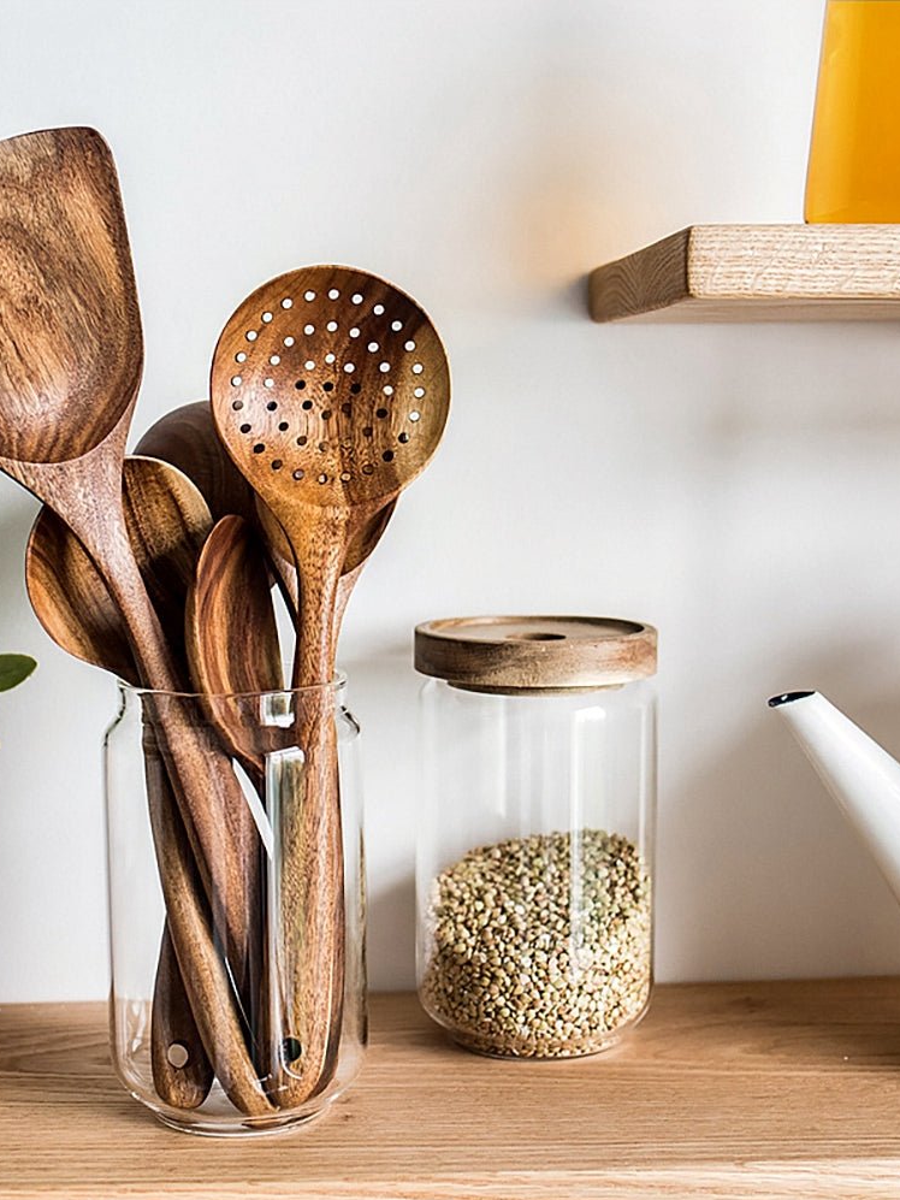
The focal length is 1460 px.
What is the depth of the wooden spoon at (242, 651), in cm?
70.7
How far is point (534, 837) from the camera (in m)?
0.800
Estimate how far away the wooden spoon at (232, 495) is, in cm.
75.0
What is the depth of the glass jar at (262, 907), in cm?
70.3
